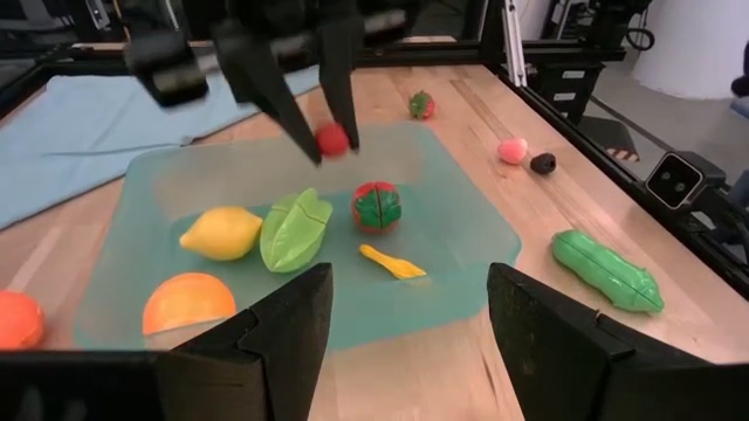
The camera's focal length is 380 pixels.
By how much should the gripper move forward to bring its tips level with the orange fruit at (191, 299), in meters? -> It's 0.090 meters.
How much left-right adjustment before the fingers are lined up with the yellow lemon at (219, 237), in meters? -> Just about 0.130 meters to the left.
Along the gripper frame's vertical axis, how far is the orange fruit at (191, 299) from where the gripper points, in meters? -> Go 0.065 meters down.
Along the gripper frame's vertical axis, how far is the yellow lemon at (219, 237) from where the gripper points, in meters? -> Shift 0.058 meters down.
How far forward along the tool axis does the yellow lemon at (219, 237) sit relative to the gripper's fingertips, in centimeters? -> It's 16.5 centimeters.
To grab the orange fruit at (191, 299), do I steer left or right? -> For the orange fruit at (191, 299), it's left.
